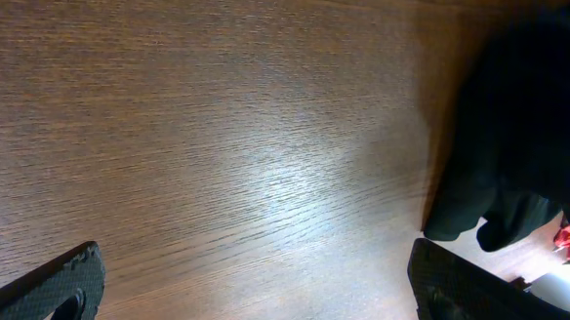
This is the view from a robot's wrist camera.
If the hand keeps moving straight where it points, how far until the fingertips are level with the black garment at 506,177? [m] 0.152 metres
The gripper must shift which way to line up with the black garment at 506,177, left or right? right
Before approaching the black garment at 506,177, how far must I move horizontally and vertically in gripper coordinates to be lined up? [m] right: 0.206 metres, down: 0.066 metres
